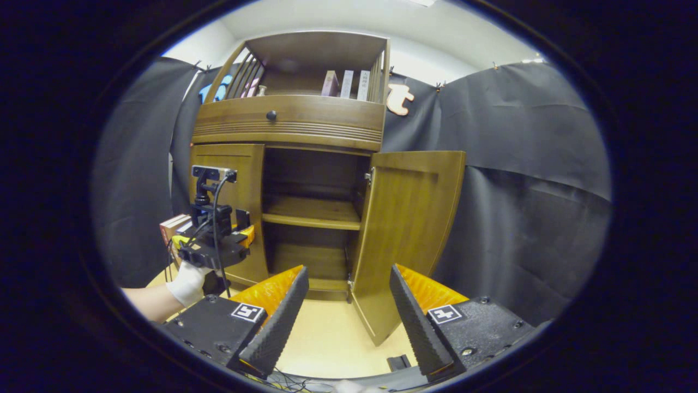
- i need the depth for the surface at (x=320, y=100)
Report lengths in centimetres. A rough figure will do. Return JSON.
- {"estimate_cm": 36}
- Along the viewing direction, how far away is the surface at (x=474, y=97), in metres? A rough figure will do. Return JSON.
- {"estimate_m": 0.61}
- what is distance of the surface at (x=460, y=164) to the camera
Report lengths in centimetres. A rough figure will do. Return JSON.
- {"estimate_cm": 17}
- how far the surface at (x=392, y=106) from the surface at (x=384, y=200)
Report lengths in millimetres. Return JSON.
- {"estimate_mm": 832}
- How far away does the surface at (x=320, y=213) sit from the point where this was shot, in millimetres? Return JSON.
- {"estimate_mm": 539}
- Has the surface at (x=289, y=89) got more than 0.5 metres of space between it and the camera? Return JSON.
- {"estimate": true}
